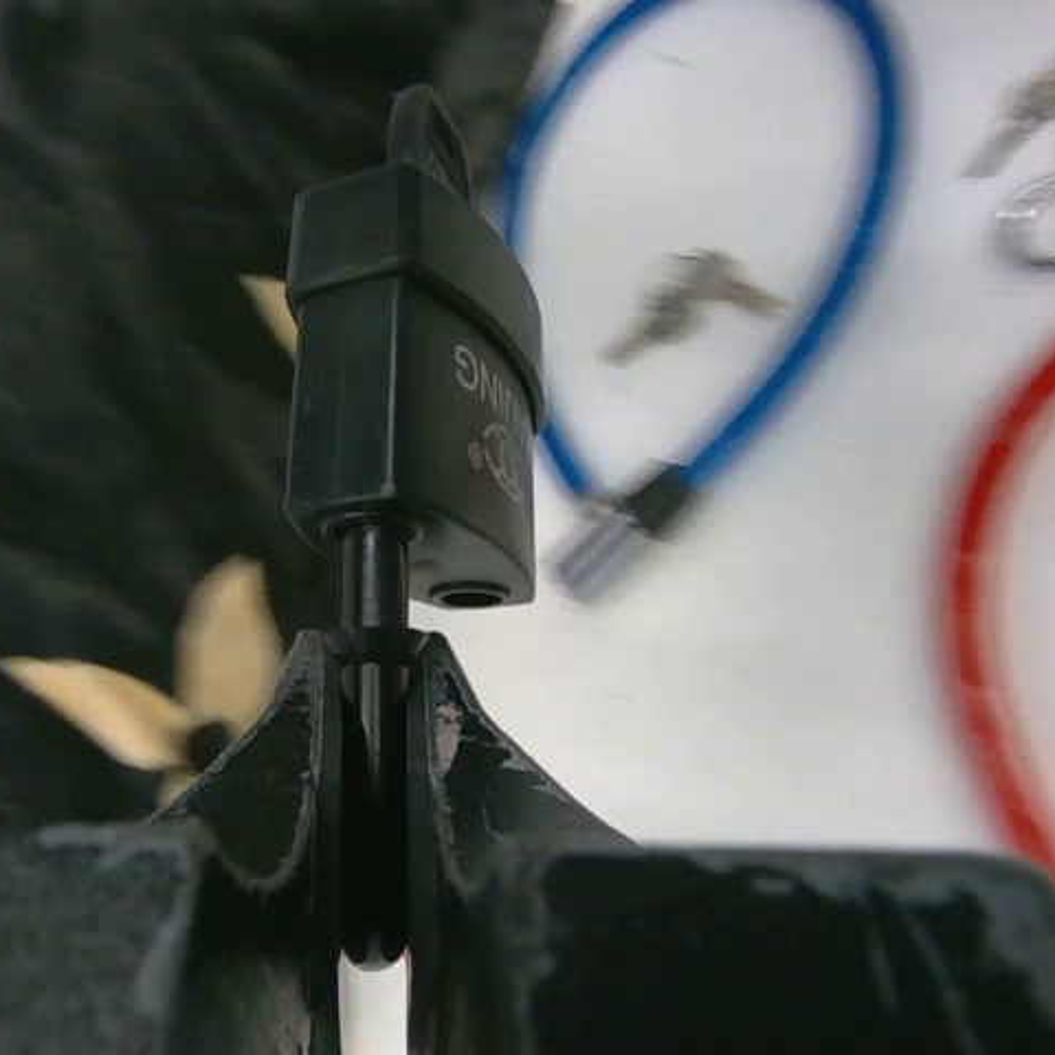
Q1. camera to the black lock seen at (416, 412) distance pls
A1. roughly 0.117 metres

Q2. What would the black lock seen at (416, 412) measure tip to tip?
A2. roughly 0.077 metres

